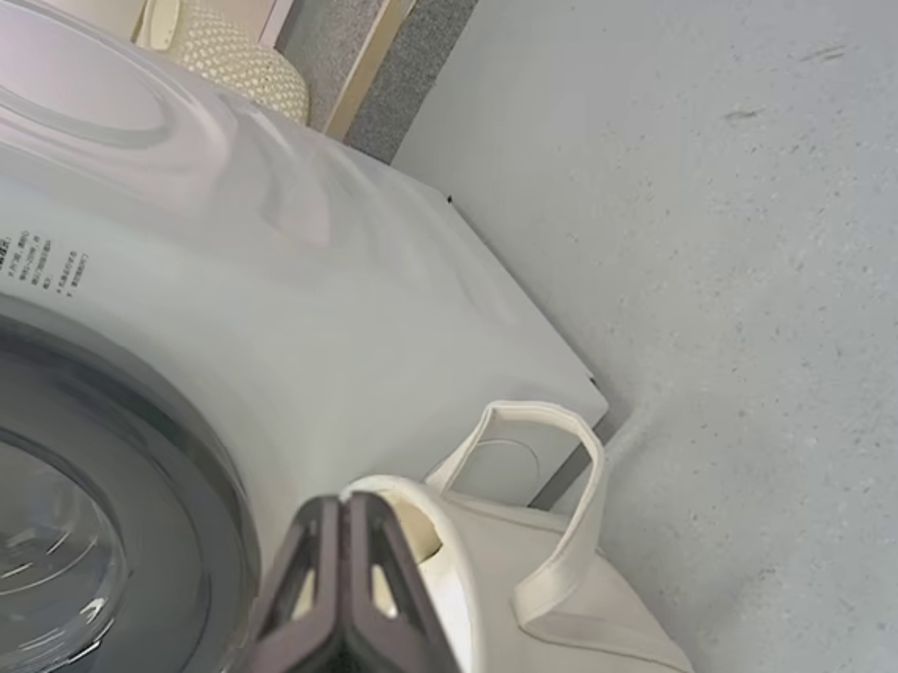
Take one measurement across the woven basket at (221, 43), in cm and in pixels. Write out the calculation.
Actual size ~ 24.5 cm
Edge pixels: (142, 5), (308, 86)
Size in the image = sqrt((308 - 142)**2 + (86 - 5)**2) = 185 px
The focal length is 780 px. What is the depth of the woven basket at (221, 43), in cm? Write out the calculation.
Depth = focal length * actual size / size in the image = 780 * 24.5 / 185 = 103.3 cm
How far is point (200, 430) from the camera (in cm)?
49.8
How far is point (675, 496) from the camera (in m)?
0.581
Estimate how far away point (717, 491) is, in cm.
55.1
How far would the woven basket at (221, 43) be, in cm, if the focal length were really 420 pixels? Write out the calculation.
Depth = focal length * actual size / size in the image = 420 * 24.5 / 185 = 55.6 cm
